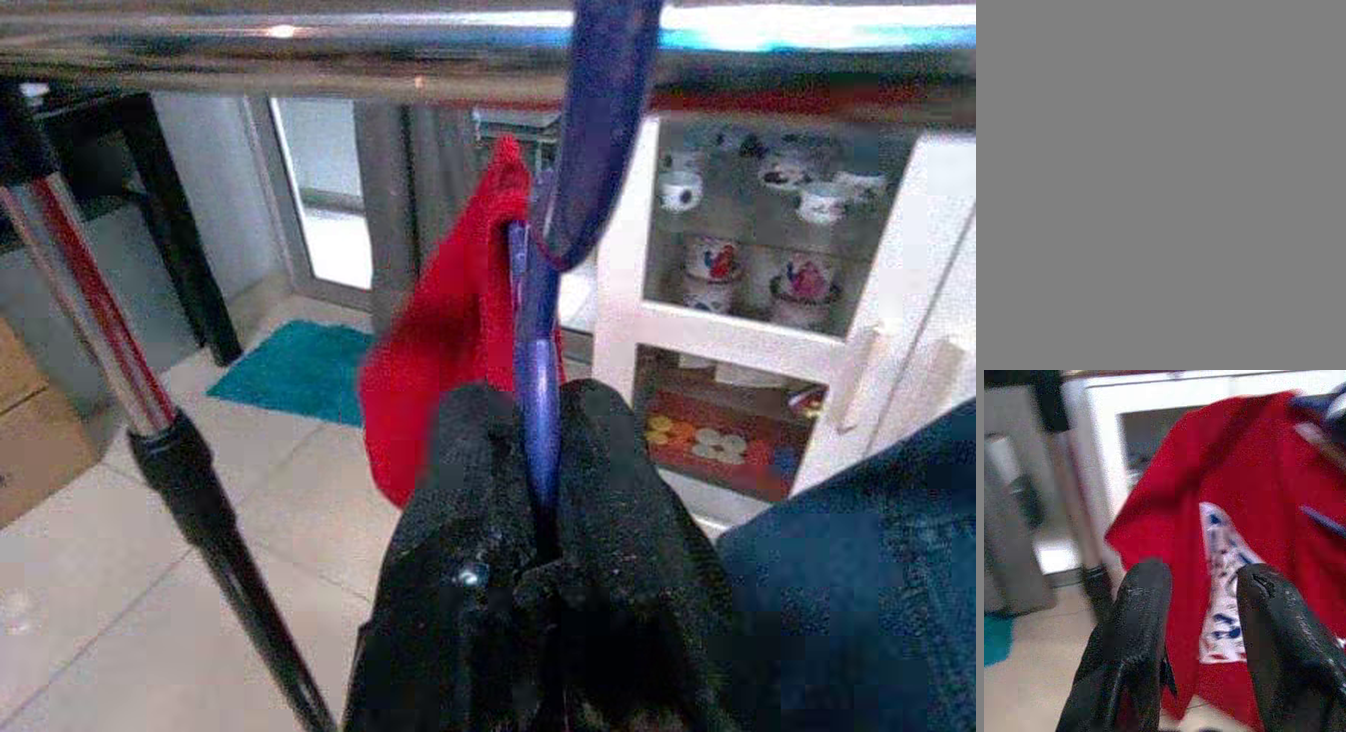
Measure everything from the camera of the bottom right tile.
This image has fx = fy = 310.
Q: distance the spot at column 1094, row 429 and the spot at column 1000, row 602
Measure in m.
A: Between the spot at column 1094, row 429 and the spot at column 1000, row 602, the distance is 0.704 meters.
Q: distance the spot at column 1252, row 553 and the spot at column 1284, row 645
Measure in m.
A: Between the spot at column 1252, row 553 and the spot at column 1284, row 645, the distance is 0.255 meters.
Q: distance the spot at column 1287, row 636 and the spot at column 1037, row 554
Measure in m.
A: Between the spot at column 1287, row 636 and the spot at column 1037, row 554, the distance is 1.127 meters.
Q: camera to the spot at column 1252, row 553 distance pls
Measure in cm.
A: The z-distance from the camera to the spot at column 1252, row 553 is 30.9 centimeters.
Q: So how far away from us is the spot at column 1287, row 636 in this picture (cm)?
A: From where the picture was taken, the spot at column 1287, row 636 is about 6.4 centimeters away.
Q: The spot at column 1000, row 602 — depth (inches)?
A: The estimated depth of the spot at column 1000, row 602 from the camera is 42.2 inches.
